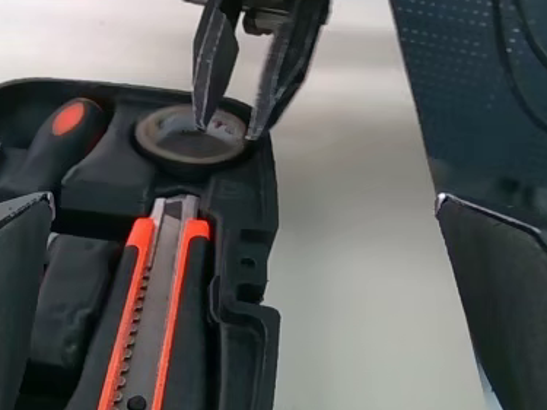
Can you estimate how far the tape roll located at (190,137) is from the surface at (304,47)? [cm]
=> 6.3
How far is the tape roll located at (190,137) from where the picture was taken? [cm]
=> 25.6
From this vantage point, how far off is the surface at (527,225)? [cm]
=> 8.3
Estimate how far from the lens the surface at (115,285) is. [cm]
=> 18.3
Let me know the depth of the surface at (304,47). [cm]
=> 25.0
For this image, determine the depth of the surface at (142,361). [cm]
=> 16.0
